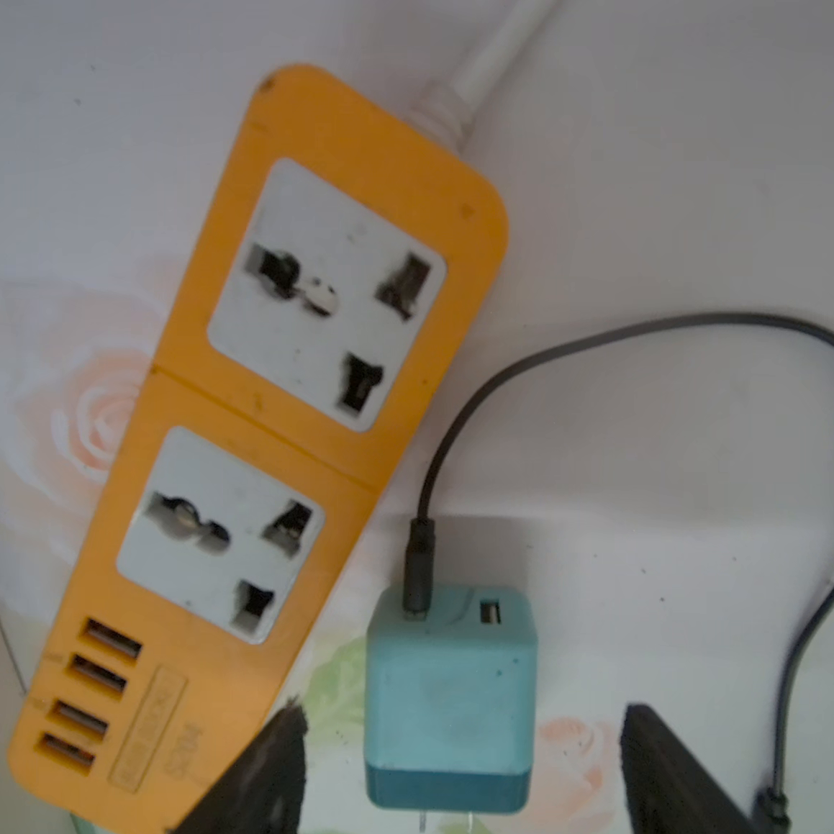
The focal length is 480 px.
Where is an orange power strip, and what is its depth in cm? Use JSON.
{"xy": [263, 418], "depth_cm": 9.5}
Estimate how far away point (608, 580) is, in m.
0.133
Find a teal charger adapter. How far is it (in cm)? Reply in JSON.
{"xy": [450, 702], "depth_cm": 11.0}
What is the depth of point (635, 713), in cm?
8.9
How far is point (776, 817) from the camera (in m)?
0.143
